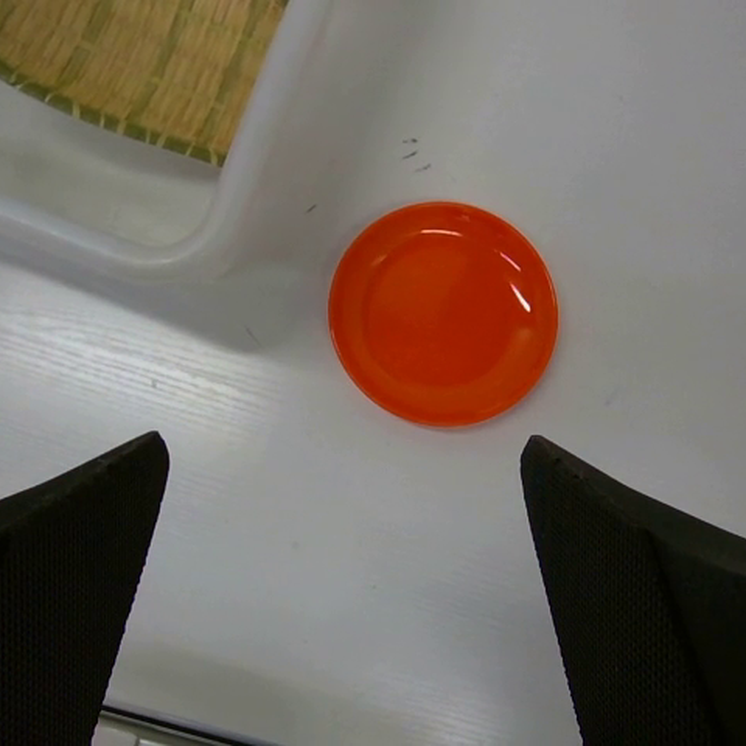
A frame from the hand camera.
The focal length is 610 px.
How much space is there between your fingertips and the plate at (x=443, y=310) (inches)? Just the number.
10.7
